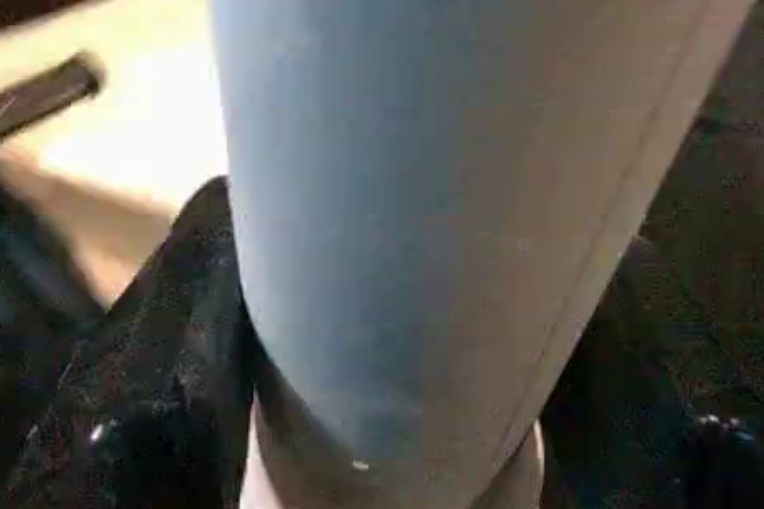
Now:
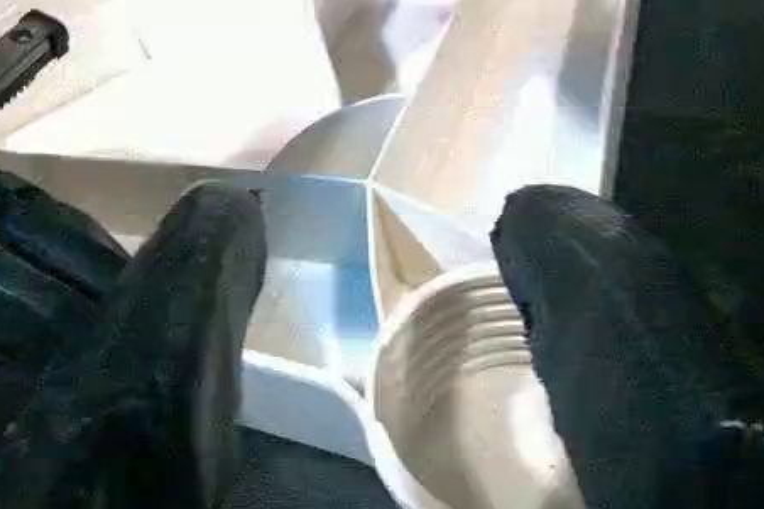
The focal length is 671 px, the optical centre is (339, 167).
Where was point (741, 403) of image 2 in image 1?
on the gripper
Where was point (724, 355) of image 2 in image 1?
on the gripper
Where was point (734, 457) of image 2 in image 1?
on the gripper
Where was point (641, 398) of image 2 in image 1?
on the gripper
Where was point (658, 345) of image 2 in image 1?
on the gripper
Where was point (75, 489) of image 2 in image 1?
on the gripper
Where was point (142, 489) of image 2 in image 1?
on the gripper
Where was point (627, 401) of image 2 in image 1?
on the gripper
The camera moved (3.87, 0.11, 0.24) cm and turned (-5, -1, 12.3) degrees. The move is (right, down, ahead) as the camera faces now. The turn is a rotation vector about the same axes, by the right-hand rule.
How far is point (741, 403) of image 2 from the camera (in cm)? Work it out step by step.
Match in image 1: it moves with the camera, so can't triangulate
Depth by eye ≈ 6.1 cm
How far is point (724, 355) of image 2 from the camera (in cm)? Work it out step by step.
Match in image 1: it moves with the camera, so can't triangulate
Depth by eye ≈ 6.6 cm
